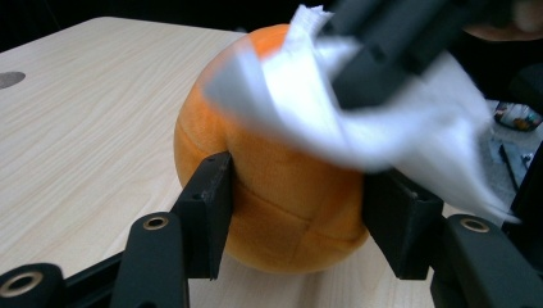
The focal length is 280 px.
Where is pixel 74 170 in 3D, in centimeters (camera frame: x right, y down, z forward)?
(-16.2, 1.3, 22.8)

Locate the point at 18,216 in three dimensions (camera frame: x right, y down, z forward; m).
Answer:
(-0.178, 0.044, 0.195)

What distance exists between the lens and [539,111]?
267 mm

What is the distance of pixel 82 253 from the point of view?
6.87 inches

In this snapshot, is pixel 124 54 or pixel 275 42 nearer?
pixel 275 42

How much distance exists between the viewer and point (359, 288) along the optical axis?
160 mm

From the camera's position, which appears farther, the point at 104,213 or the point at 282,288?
the point at 104,213

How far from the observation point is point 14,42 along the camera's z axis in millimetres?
1435

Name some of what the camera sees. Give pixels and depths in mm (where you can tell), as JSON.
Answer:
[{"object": "orange plush ball", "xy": [275, 207], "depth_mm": 89}, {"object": "white wipe", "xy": [411, 135]}]

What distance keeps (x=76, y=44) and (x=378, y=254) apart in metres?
0.499

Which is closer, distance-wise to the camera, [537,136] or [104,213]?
[104,213]

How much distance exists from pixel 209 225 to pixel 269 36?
6.7 cm

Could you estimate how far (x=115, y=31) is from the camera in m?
0.462

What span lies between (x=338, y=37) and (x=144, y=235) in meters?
0.067

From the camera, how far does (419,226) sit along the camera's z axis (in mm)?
69

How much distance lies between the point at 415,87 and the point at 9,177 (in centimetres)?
29.1

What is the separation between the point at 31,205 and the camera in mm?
201

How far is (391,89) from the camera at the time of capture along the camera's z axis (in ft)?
0.228
